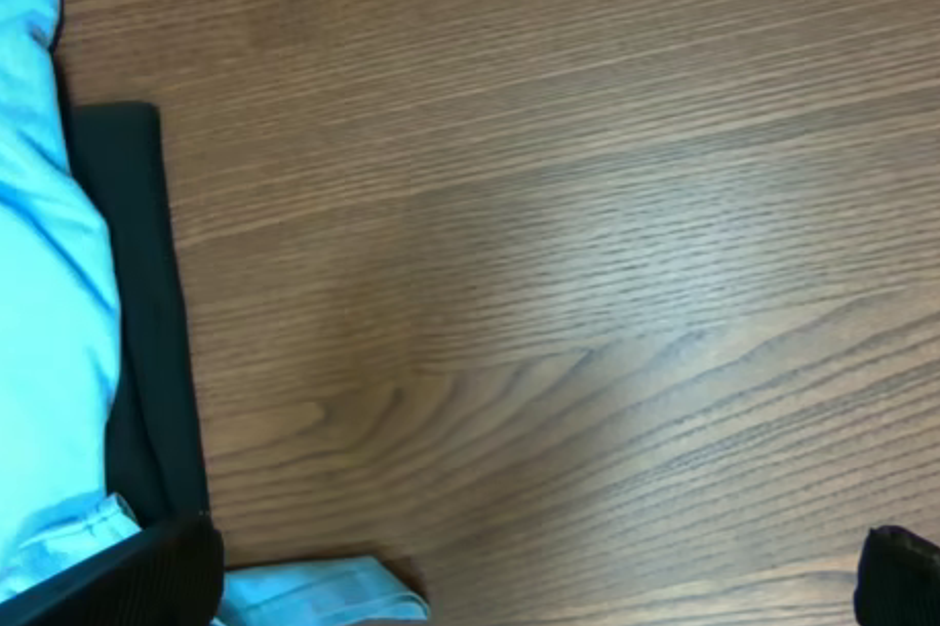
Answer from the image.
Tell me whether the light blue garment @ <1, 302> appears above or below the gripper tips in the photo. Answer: above
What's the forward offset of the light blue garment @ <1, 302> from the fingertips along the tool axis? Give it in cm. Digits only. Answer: 20.1
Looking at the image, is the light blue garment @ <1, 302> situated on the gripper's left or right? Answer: left
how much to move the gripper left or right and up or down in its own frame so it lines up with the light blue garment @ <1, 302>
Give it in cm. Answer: left by 24.8, down by 5.6
